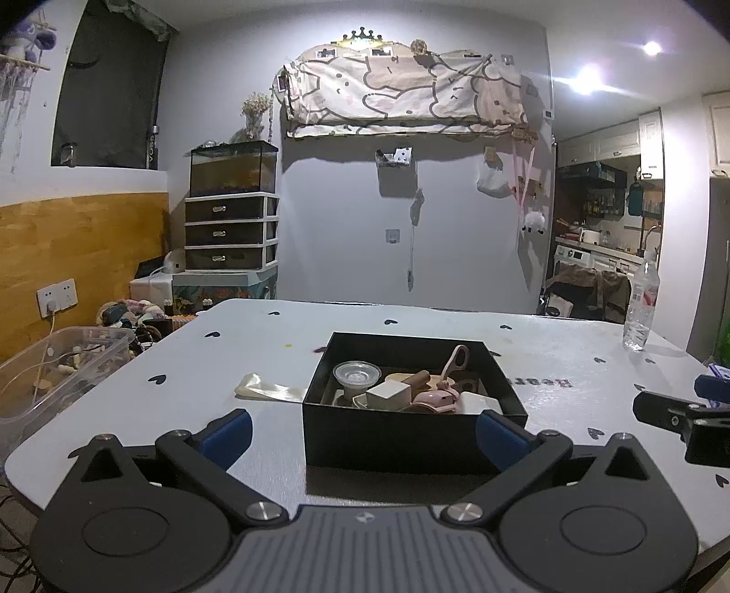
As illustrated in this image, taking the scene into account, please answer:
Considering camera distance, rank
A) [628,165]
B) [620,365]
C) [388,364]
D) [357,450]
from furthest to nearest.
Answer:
[628,165]
[620,365]
[388,364]
[357,450]

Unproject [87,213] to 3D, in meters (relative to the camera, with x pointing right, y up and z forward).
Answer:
(-0.929, 0.402, 0.807)

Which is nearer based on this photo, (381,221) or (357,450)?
(357,450)

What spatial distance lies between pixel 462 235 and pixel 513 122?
518 millimetres

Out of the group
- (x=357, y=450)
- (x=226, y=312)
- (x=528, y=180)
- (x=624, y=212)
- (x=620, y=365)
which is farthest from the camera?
(x=624, y=212)

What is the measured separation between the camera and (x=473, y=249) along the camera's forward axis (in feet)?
4.218

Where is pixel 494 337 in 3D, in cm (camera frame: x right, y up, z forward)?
(25.5, -0.9, 63.3)

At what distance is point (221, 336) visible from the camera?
0.579 m

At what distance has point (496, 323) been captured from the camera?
2.335 feet

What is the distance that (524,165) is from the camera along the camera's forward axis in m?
1.130

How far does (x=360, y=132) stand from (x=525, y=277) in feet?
2.893

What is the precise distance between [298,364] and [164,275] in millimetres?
974

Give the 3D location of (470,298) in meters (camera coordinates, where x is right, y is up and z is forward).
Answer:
(0.434, 0.143, 1.348)

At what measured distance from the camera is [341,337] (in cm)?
42.8

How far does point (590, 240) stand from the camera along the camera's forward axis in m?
2.417

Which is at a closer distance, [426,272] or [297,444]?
[297,444]

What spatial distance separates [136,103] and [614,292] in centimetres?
224.5

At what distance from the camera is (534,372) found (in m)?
0.490

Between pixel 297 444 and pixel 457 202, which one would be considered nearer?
pixel 297 444

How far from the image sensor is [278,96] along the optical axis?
3.607 feet

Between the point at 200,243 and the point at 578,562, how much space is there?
1309mm

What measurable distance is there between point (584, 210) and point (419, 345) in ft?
11.969

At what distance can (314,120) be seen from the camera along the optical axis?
1.110 m
